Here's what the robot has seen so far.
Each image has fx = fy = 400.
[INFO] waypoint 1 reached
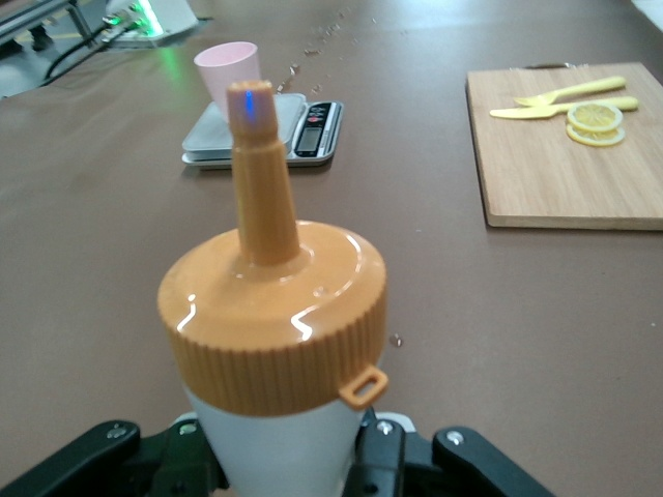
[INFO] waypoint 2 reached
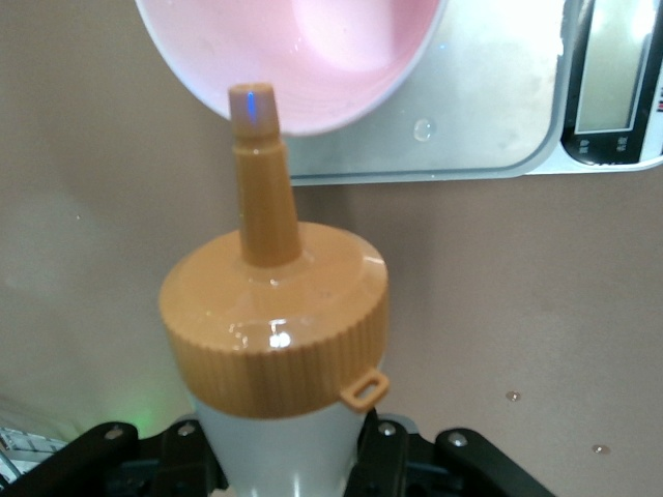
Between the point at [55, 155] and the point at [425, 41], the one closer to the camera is the point at [425, 41].
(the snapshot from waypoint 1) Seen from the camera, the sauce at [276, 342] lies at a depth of 7.3 centimetres.
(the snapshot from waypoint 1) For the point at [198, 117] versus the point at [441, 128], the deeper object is the point at [198, 117].
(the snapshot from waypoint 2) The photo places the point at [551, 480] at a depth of 29.7 centimetres.
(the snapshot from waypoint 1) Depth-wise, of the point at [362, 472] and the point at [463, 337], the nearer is the point at [362, 472].
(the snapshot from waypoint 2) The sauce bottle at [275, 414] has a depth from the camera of 7.0 centimetres.
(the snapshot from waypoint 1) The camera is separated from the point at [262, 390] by 7.7 centimetres.
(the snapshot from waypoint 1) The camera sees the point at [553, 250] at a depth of 37.2 centimetres.
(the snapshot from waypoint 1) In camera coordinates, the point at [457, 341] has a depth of 32.1 centimetres.
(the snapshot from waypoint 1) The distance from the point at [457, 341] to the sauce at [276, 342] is 27.7 centimetres.
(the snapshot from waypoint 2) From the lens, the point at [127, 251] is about 30.6 centimetres away.
